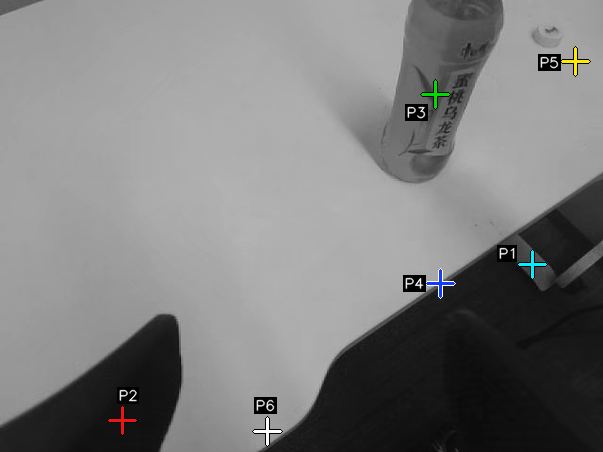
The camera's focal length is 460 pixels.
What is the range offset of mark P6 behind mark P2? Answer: 22.4 centimeters
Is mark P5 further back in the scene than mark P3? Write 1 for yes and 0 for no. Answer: 1
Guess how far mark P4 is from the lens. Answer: 36.8 centimeters
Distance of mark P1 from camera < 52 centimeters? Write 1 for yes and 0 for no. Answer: 0
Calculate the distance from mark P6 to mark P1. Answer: 110.3 centimeters
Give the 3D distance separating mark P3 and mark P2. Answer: 29.6 centimeters
